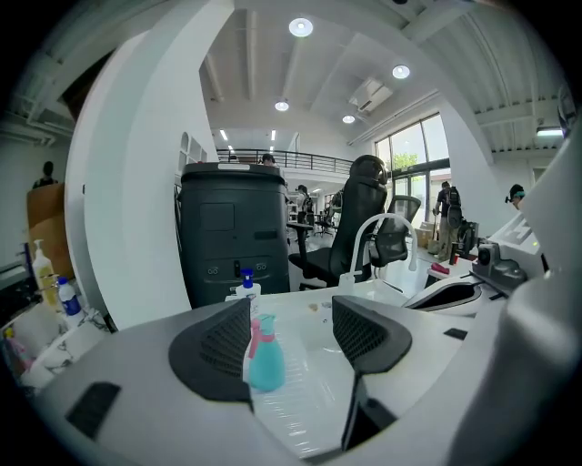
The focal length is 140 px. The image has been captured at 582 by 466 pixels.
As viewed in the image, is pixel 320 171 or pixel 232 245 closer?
pixel 232 245

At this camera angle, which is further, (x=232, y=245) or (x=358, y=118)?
(x=358, y=118)

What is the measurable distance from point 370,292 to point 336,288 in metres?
0.154

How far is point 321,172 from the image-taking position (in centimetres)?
515.5

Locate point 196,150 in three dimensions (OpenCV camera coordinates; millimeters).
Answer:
(-1298, -1117, 1479)

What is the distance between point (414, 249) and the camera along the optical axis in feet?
1.136

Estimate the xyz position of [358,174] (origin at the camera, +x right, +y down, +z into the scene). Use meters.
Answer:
(0.362, -0.319, 0.674)

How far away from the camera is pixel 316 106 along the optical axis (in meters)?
3.906

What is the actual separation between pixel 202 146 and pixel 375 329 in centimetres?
257.4

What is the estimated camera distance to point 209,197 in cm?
51.5

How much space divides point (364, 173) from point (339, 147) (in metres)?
5.777

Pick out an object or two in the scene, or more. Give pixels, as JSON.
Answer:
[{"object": "spray bottle", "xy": [265, 355]}]

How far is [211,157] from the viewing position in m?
2.208

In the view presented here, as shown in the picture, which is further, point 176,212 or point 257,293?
point 176,212

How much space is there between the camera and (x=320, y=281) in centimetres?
124.6

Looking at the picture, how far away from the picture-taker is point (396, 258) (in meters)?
1.029

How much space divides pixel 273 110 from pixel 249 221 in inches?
212.65

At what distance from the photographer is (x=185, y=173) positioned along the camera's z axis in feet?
1.427
